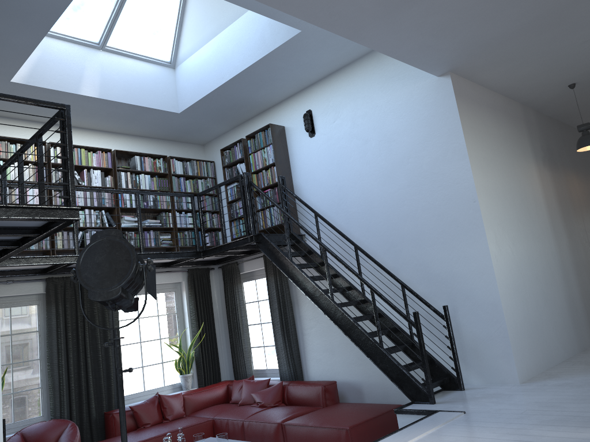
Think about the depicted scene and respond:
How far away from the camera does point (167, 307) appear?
25.6 ft

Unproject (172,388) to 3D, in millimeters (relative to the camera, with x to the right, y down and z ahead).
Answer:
(-1802, 2774, 7515)

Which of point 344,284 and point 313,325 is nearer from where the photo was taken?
point 344,284

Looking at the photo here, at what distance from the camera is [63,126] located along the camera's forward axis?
4.01 m

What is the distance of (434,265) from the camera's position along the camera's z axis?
5649mm

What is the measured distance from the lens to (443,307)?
17.1ft

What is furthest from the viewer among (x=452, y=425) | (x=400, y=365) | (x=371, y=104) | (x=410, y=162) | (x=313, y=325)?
(x=313, y=325)

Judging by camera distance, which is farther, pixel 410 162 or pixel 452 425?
pixel 410 162

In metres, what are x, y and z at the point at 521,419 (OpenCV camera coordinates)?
(1.66, 1.61, 3.75)

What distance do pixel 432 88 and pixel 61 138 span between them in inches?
153

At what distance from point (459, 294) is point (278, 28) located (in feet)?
11.8

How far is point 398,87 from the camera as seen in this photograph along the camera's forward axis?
6.08m

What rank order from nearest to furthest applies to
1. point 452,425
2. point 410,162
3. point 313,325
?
point 452,425, point 410,162, point 313,325

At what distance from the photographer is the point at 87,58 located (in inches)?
259

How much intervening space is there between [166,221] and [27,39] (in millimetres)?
3331

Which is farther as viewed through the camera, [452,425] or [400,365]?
[400,365]

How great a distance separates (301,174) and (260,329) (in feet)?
8.30

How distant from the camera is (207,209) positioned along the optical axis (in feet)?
27.2

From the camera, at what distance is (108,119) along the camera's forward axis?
725cm

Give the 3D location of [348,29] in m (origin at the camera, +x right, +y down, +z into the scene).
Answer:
(0.47, -1.49, 4.43)

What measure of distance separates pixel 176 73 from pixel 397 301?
4505 millimetres

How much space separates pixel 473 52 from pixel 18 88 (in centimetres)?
515

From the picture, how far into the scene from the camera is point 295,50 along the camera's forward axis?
6078 millimetres
